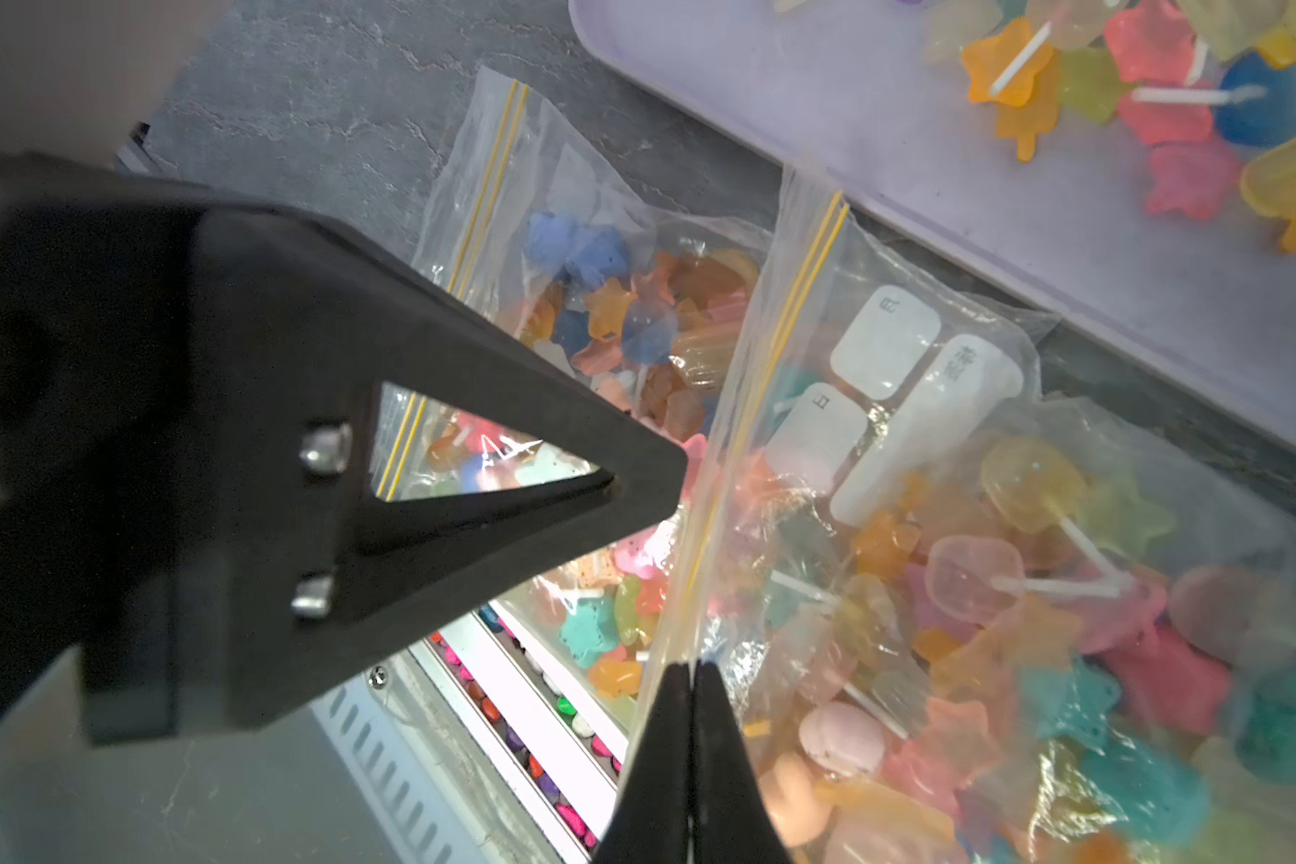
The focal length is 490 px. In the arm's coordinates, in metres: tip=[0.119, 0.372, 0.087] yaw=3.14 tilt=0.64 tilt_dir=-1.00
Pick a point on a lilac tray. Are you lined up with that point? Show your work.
Lilac tray: pixel (813, 82)
Going straight down, the gripper lands at: (743, 626)
Offset right in the picture ~ 0.017 m
Offset up in the picture ~ 0.163 m
Picture right, in the arm's axes = (cos(yaw), sin(yaw)) = (cos(3.14), sin(3.14)) = (-1.000, 0.002)
Picture up, in the arm's axes = (-sin(yaw), cos(yaw)) = (-0.002, -1.000)
Move = offset right * picture right + offset up * picture up = 0.017 * (-1.000, 0.002) + 0.163 * (-0.002, -1.000) = (-0.017, -0.163) m
Target = tip + move = (0.119, 0.372) + (-0.017, -0.163) = (0.102, 0.209) m
Length of the move = sqrt((-0.017)**2 + (-0.163)**2) = 0.164 m
Lined up (within 0.02 m)? 0.164 >= 0.02, so no
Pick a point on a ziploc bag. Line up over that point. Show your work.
Ziploc bag: pixel (616, 283)
Going straight down, the gripper lands at: (743, 626)
Offset right in the picture ~ -0.051 m
Offset up in the picture ~ 0.102 m
Picture right, in the arm's axes = (cos(yaw), sin(yaw)) = (cos(3.14), sin(3.14)) = (-1.000, 0.002)
Picture up, in the arm's axes = (-sin(yaw), cos(yaw)) = (-0.002, -1.000)
Move = offset right * picture right + offset up * picture up = -0.051 * (-1.000, 0.002) + 0.102 * (-0.002, -1.000) = (0.051, -0.102) m
Target = tip + move = (0.119, 0.372) + (0.051, -0.102) = (0.170, 0.270) m
Length of the move = sqrt(0.051**2 + (-0.102)**2) = 0.114 m
Lined up already (within 0.02 m)? 0.114 >= 0.02, so no
